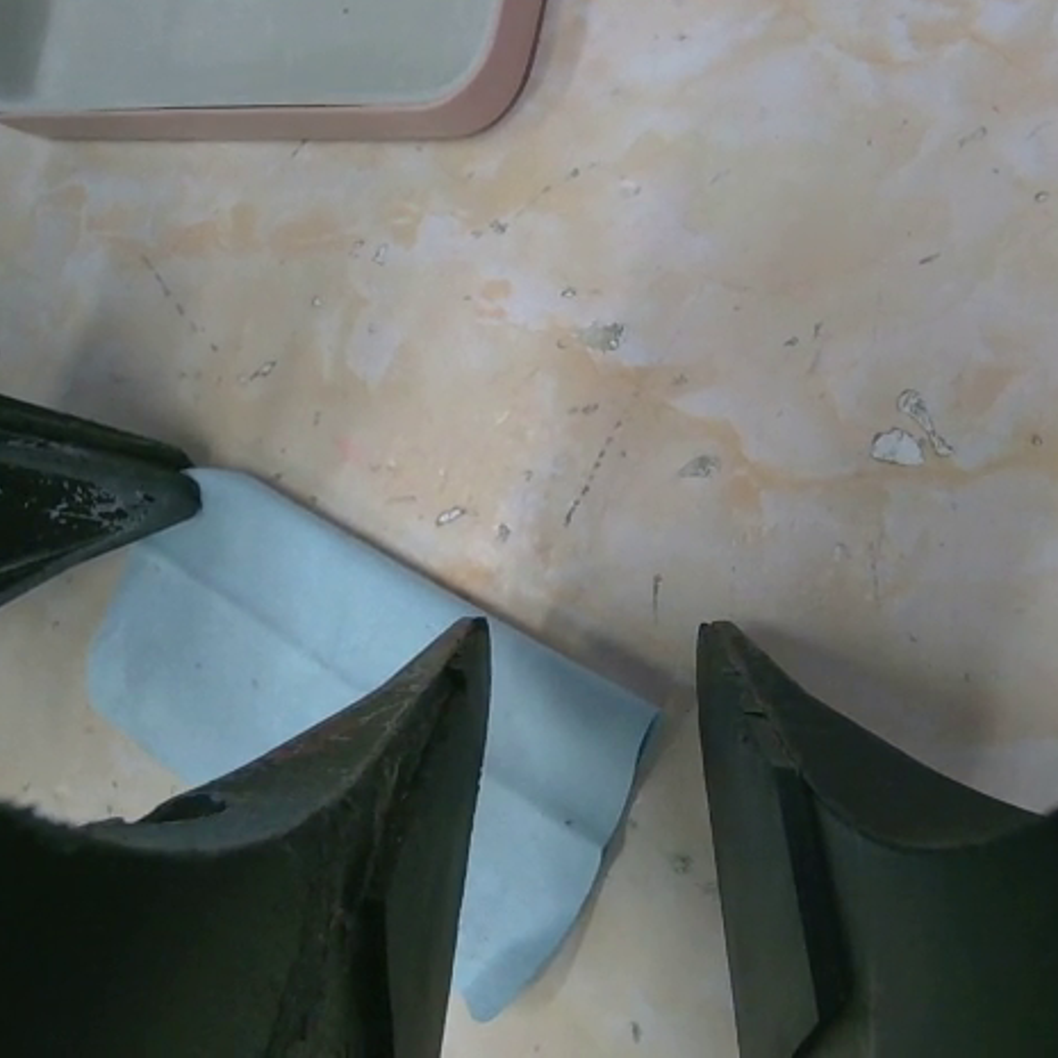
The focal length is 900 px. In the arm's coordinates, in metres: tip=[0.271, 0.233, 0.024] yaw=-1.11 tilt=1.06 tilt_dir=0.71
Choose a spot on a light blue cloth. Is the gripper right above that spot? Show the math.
Light blue cloth: at (255, 620)
Going straight down, the gripper lands at: (622, 640)
Gap right in the picture ≈ -0.087 m
Gap up in the picture ≈ 0.004 m
Picture right, in the arm's axes = (cos(yaw), sin(yaw)) = (cos(-1.11), sin(-1.11)) = (0.445, -0.896)
Picture up, in the arm's axes = (-sin(yaw), cos(yaw)) = (0.896, 0.445)
Move = gap right * picture right + gap up * picture up = -0.087 * (0.445, -0.896) + 0.004 * (0.896, 0.445) = (-0.035, 0.080) m
New position = tip + move = (0.271, 0.233) + (-0.035, 0.080) = (0.236, 0.313) m
Distance to move = sqrt((-0.035)^2 + 0.080^2) = 0.087 m
Lined up (within 0.02 m)? 0.087 >= 0.02, so no
